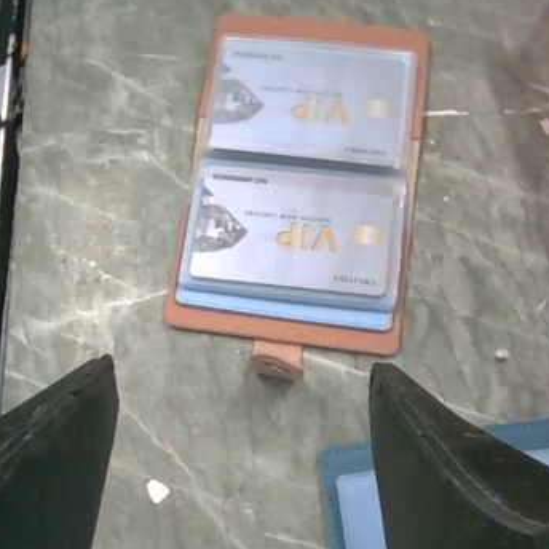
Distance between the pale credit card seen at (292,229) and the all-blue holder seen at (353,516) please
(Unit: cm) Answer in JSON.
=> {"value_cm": 12.4}
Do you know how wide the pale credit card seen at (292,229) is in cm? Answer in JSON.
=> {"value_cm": 5.2}
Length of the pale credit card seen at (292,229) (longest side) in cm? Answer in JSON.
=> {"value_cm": 8.8}
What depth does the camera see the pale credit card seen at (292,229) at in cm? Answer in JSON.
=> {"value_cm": 30.9}
